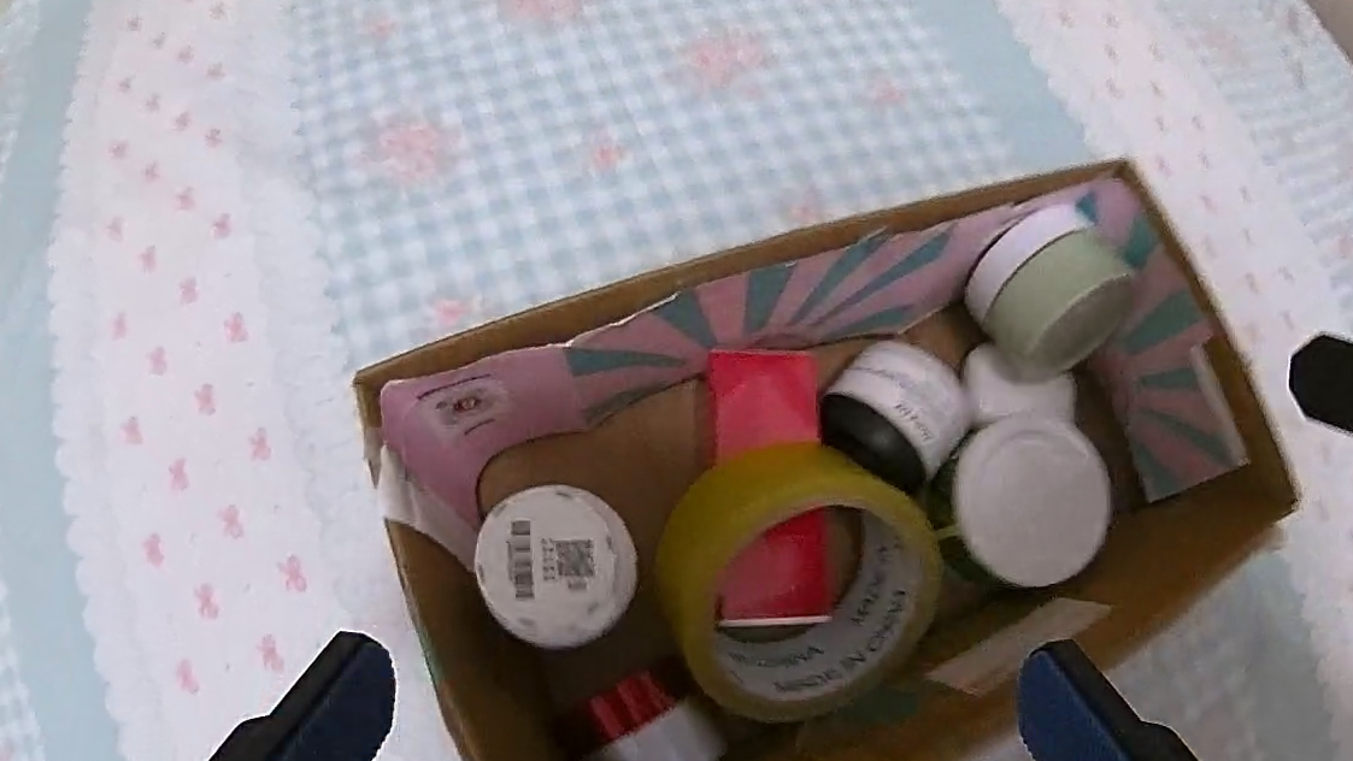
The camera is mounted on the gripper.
### If the image's left-right axis were kept as is, which side of the yellow tape roll at column 800, row 582 would the white-lidded jar at column 1031, row 506 be on: right or left?
A. right
B. left
A

### Pushing the white-lidded jar at column 1031, row 506 away from the white bottle at column 556, row 566: right or left, camera view?
A. right
B. left
A

### Gust hitting the green jar at column 1053, row 293 on its centre-facing side: would it move right or left in the photo?
A. right
B. left
A

### To correct an aim that landed on the green jar at column 1053, row 293 when the white bottle at column 556, row 566 was the target, which way in the image should it move, right or left?
A. right
B. left
B

